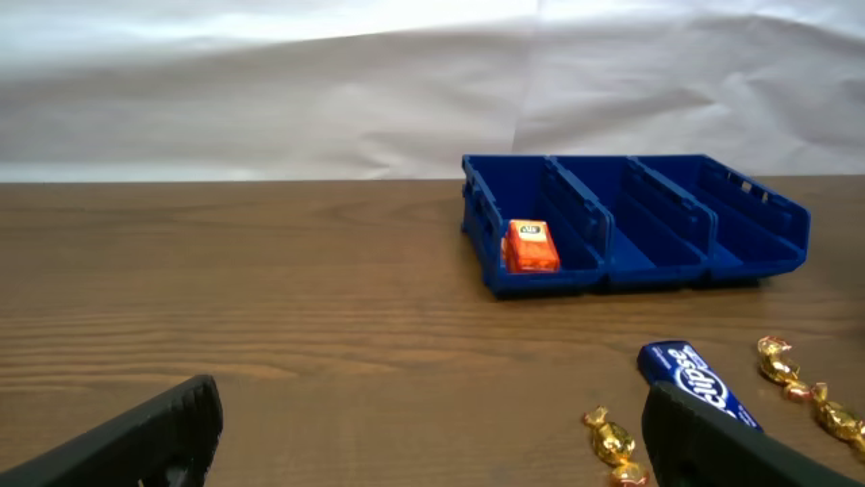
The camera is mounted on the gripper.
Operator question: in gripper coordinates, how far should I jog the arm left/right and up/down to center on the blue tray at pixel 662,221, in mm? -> right by 220 mm, down by 102 mm
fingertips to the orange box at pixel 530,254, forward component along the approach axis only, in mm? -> 278 mm
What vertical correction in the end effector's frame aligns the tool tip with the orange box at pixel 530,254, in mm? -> down by 107 mm
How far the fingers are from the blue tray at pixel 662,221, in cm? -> 42.4 cm
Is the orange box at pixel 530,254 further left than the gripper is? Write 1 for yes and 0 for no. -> 0
